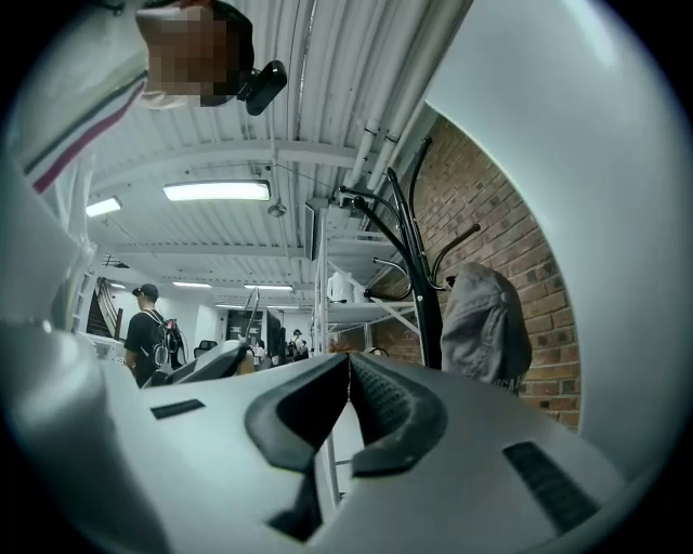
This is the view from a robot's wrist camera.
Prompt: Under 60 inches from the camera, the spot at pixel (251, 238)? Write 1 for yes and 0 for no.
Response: 0

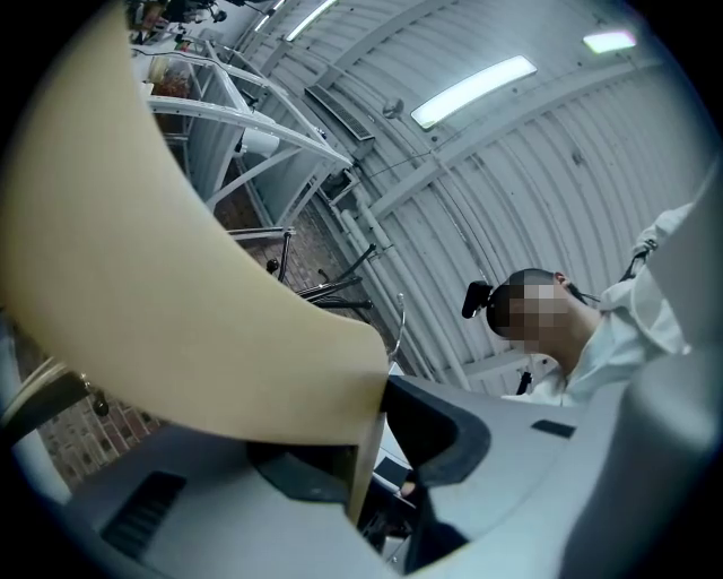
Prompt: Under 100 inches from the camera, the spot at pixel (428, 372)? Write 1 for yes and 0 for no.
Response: 1

